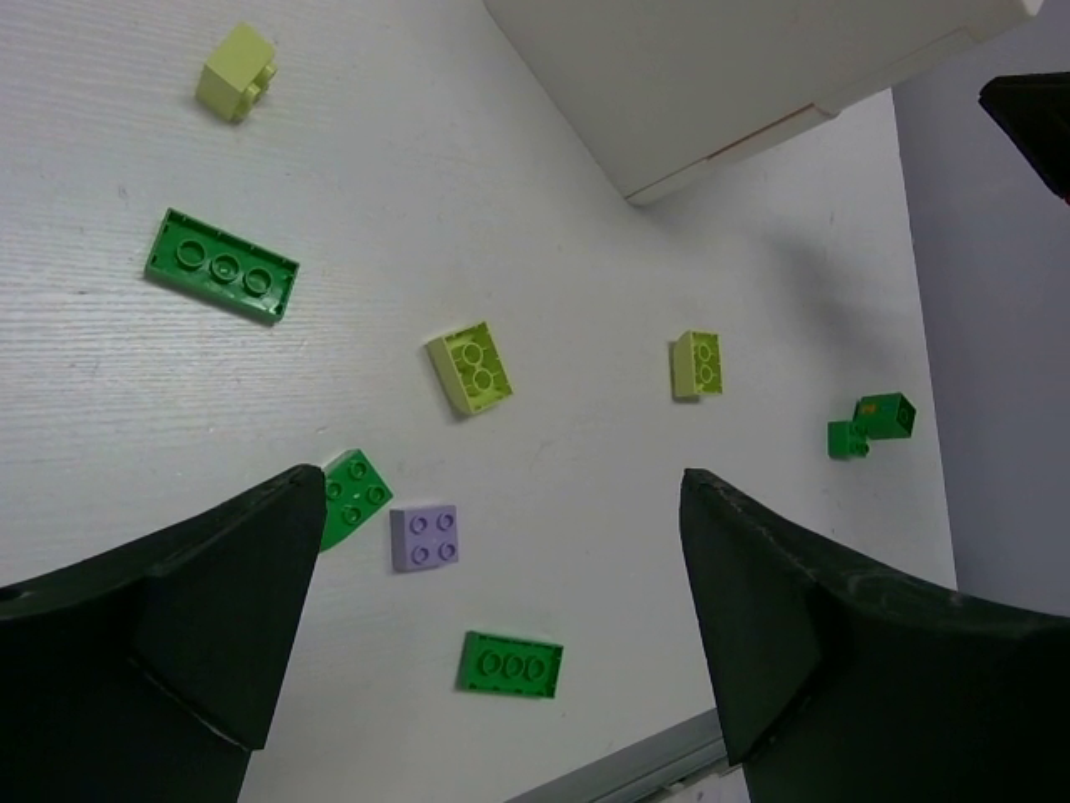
**Question:** Would a block dropped immediately to the image-right of the purple brick @ (422,531) crowd the space between the purple brick @ (422,531) and the yellow-green brick @ (239,71)?
**Answer:** No.

**Question:** A tray lid slides in from the camera's right side. Which is hidden last: the yellow-green brick @ (239,71) or the purple brick @ (422,531)?
**Answer:** The yellow-green brick.

